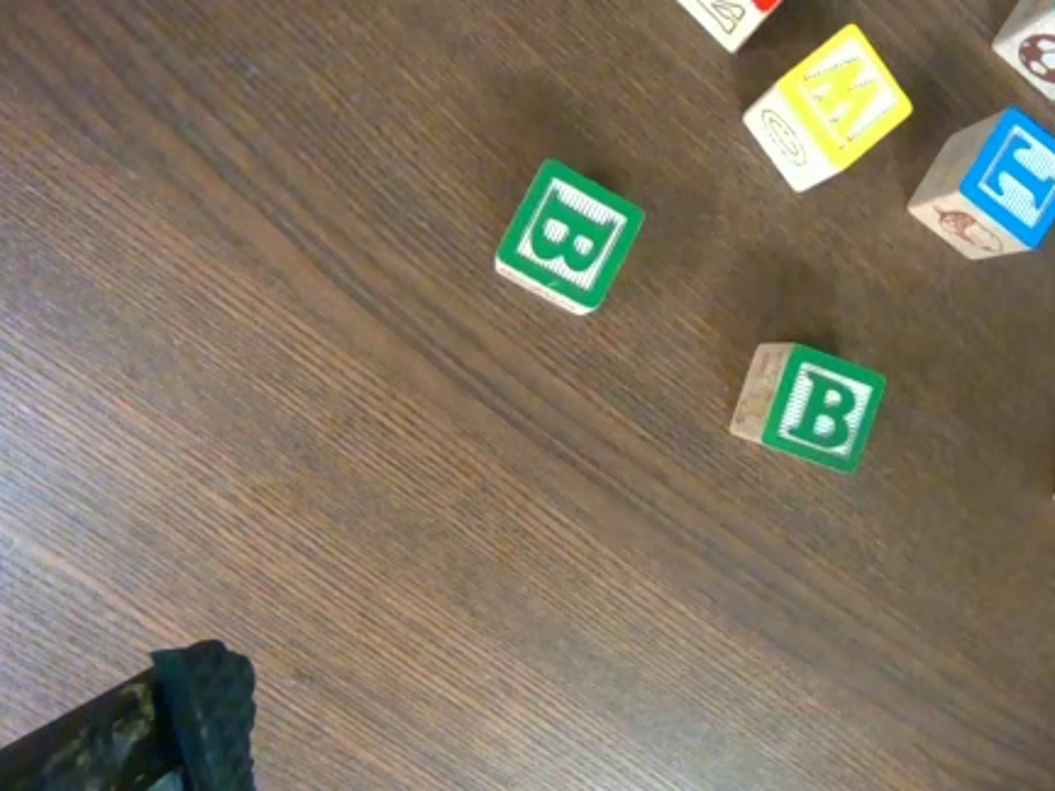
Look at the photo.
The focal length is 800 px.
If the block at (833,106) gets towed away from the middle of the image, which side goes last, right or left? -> Left.
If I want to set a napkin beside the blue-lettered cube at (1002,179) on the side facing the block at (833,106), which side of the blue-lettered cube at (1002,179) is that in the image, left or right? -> Left.
